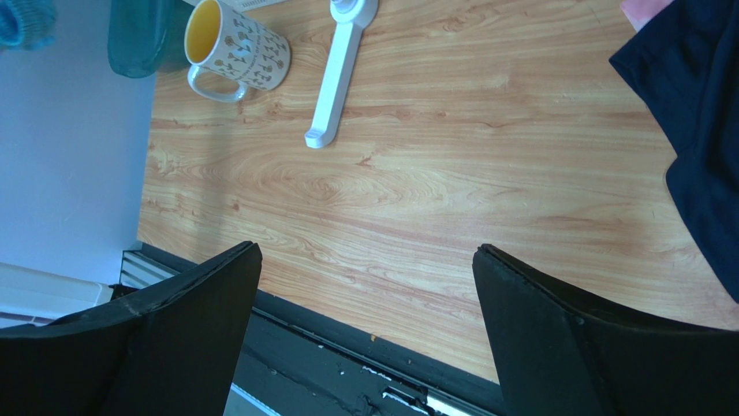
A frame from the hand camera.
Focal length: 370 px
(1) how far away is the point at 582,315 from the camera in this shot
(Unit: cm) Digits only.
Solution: 7.4
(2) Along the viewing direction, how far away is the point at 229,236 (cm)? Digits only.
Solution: 61.5
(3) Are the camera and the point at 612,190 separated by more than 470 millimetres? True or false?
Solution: false
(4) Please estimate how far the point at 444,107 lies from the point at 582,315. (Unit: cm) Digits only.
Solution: 35.5
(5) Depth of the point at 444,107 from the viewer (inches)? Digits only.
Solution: 15.8
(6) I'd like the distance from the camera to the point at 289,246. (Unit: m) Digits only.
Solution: 0.530
